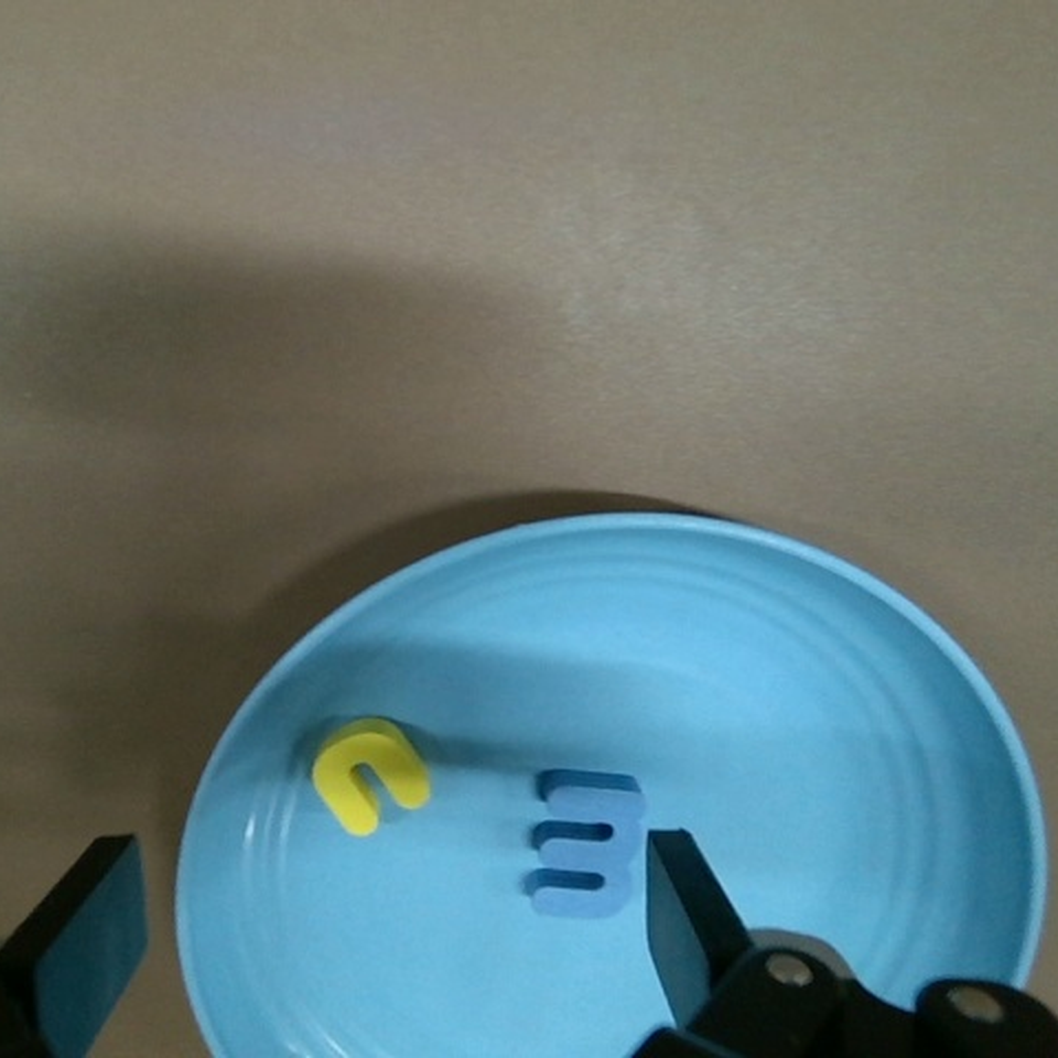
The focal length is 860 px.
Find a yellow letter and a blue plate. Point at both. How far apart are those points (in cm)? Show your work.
Yellow letter: at (369, 774), depth: about 20.4 cm
Blue plate: at (889, 662), depth: about 19.0 cm
Difference in the image plane: about 12.1 cm
Depth difference = 20.4 - 19.0 = 1.4 cm
Straight-line distance = sqrt(difference in the image plane^2 + depth difference^2) = sqrt(12.1^2 + 1.4^2) = 12.2 cm
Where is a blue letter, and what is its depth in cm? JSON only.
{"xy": [589, 840], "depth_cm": 20.5}
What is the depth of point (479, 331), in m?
0.183
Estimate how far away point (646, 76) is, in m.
0.171
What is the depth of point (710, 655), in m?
0.199
